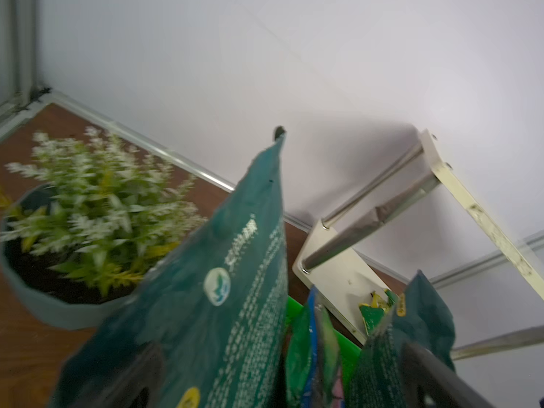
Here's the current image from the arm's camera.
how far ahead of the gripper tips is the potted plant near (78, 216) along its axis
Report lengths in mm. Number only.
98
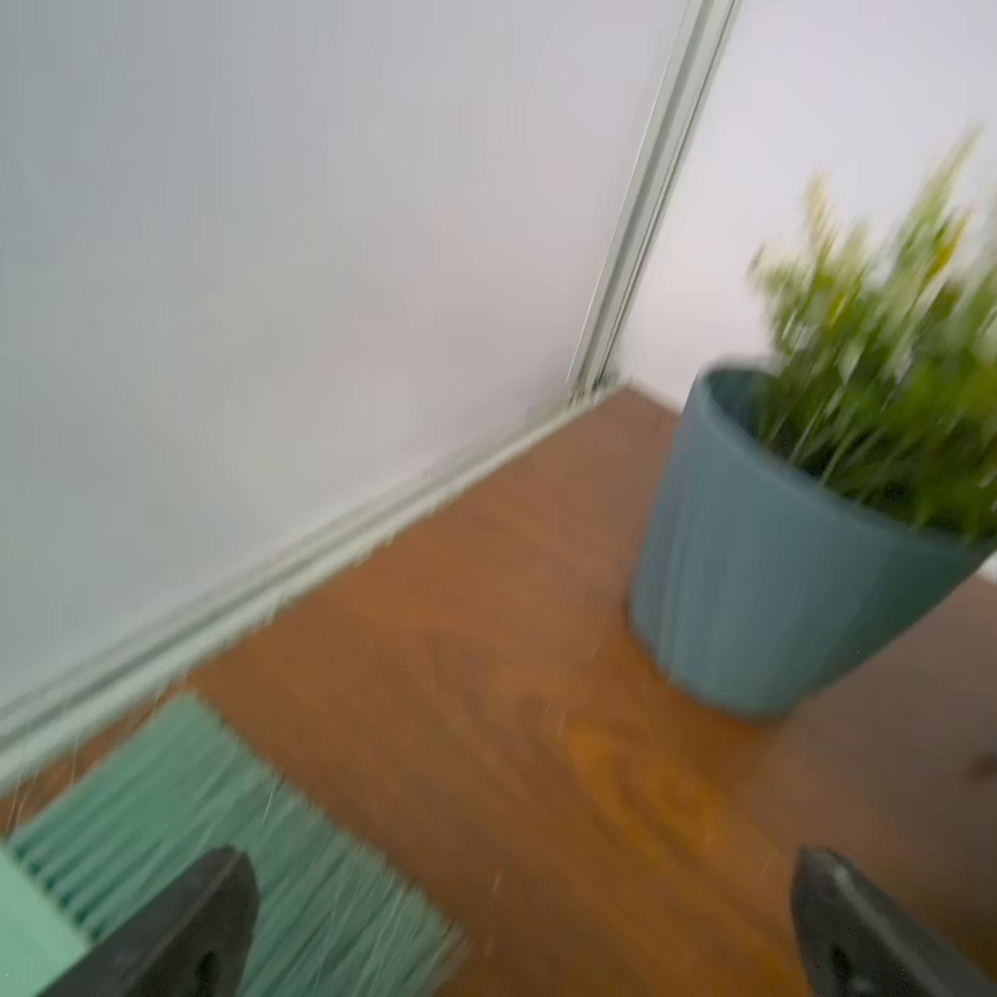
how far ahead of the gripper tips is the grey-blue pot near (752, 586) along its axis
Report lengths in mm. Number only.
129
